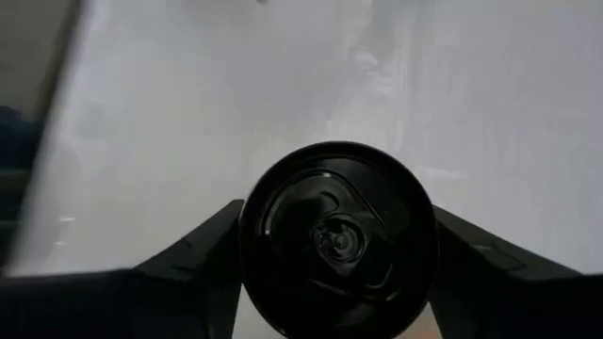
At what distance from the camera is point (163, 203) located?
29.9 cm

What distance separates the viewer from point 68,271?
0.288 meters

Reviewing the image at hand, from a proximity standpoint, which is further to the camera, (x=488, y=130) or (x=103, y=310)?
(x=488, y=130)

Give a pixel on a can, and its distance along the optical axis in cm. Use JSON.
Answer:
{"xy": [336, 233], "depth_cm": 9.2}

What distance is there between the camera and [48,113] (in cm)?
31.3

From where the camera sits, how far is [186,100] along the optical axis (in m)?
0.316

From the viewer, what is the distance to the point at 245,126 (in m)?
0.311

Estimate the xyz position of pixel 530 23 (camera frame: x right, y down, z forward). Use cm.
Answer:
(25.0, -15.8, 33.0)

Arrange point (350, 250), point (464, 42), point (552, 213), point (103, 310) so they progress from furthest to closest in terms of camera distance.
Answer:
point (464, 42), point (552, 213), point (350, 250), point (103, 310)

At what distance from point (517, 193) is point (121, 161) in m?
0.392

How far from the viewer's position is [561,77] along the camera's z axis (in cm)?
32.0

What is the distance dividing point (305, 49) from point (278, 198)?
26.6 cm

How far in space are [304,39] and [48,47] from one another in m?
0.273

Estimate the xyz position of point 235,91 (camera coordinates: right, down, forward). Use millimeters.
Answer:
(-65, -80, 317)

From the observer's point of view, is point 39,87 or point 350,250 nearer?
point 350,250

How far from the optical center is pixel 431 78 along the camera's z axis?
0.319 meters

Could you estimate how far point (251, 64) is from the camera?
1.056 ft

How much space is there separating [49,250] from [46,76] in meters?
0.179
